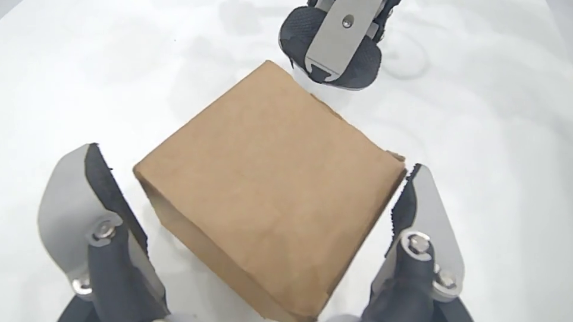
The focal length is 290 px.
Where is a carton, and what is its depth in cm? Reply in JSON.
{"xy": [266, 184], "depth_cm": 10.4}
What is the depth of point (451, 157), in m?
0.237
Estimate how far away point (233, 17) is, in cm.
26.3
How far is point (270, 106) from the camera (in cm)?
12.0
